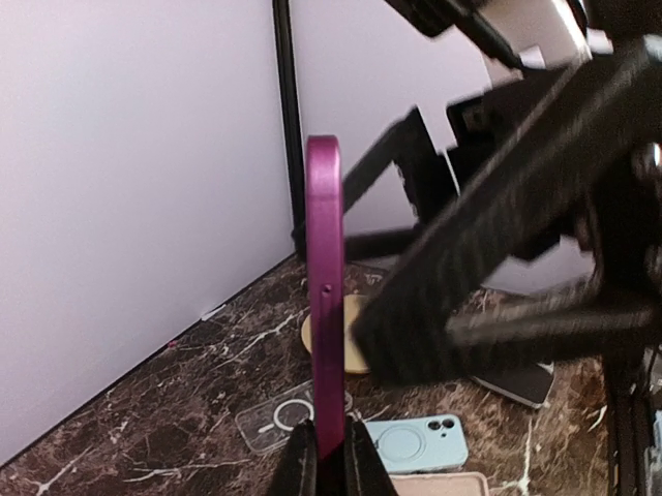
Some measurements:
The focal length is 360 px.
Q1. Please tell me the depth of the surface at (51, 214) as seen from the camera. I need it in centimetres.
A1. Somewhere near 40.6 centimetres.

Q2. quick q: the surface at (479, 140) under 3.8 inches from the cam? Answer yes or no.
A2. No

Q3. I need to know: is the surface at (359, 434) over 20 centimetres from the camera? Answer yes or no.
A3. No

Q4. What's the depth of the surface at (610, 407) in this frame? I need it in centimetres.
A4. It's roughly 35.0 centimetres from the lens.

